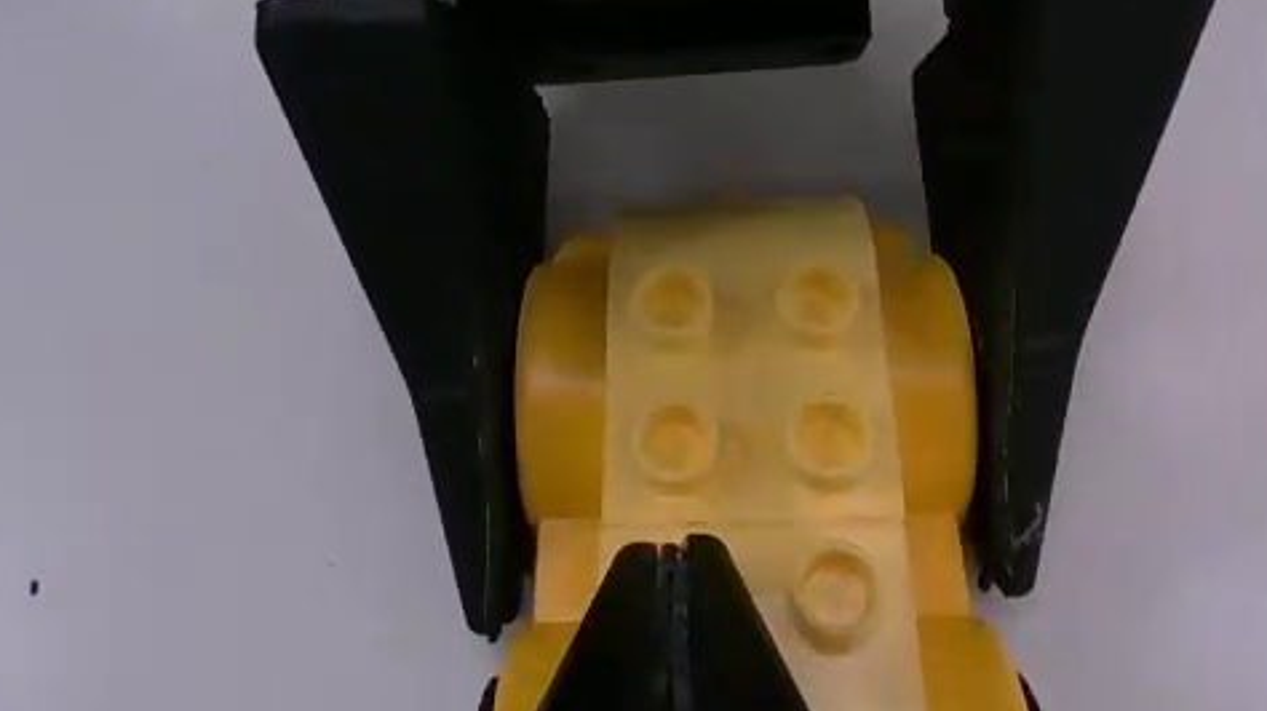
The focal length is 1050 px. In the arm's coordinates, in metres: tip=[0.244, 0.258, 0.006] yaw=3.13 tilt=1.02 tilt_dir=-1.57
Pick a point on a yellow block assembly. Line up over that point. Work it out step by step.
Yellow block assembly: at (747, 375)
Spot straight below the gripper: (688, 681)
Offset right in the image: about 0.008 m
Offset up in the image: about 0.025 m
Image right, in the arm's axes = (cos(yaw), sin(yaw)) = (cos(3.13), sin(3.13)) = (-1.000, 0.012)
Image up, in the arm's axes = (-sin(yaw), cos(yaw)) = (-0.012, -1.000)
Move = offset right * image right + offset up * image up = 0.008 * (-1.000, 0.012) + 0.025 * (-0.012, -1.000) = (-0.008, -0.025) m
Target = tip + move = (0.244, 0.258) + (-0.008, -0.025) = (0.236, 0.233) m
Length of the move = sqrt((-0.008)^2 + (-0.025)^2) = 0.026 m
Lined up before moving (within 0.02 m)? 0.026 >= 0.02, so no
